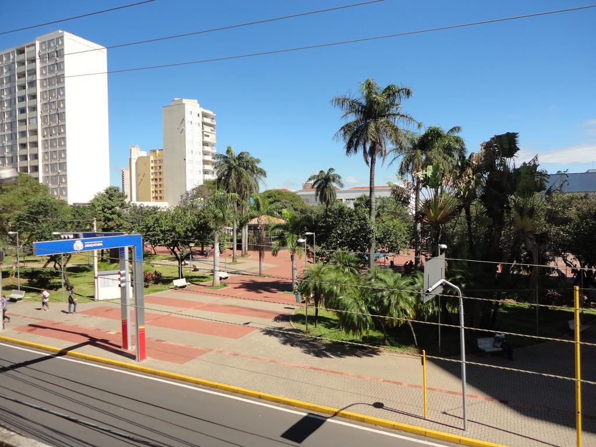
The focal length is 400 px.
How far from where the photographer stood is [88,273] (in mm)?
35656

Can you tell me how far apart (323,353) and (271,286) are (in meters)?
15.2

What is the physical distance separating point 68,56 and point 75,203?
78.4 feet

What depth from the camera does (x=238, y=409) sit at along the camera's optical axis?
36.8ft

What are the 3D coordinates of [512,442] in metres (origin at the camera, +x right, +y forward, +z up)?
(5.01, 9.42, -5.11)

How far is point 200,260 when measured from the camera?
4688 centimetres

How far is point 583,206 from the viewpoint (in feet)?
74.4

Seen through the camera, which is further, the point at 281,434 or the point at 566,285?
the point at 566,285

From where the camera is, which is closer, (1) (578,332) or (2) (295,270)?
(1) (578,332)

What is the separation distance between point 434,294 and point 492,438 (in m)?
3.57

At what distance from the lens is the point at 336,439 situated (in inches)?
377

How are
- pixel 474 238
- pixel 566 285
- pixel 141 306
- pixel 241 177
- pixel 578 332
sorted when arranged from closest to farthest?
pixel 578 332 < pixel 141 306 < pixel 474 238 < pixel 566 285 < pixel 241 177

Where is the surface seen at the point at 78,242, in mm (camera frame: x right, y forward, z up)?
(-7314, 13414, -649)

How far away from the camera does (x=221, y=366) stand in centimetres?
1447

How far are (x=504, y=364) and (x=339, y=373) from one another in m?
6.25

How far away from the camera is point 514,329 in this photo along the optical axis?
61.8 ft

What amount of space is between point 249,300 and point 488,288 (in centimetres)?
1468

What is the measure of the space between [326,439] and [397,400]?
317 centimetres

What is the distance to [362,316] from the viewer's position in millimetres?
14820

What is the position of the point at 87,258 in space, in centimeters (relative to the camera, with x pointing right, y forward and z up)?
(-2194, 4191, -360)

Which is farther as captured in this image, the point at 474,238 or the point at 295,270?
the point at 295,270

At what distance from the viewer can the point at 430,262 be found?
10.3 metres

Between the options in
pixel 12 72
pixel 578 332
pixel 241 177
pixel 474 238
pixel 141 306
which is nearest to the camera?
pixel 578 332
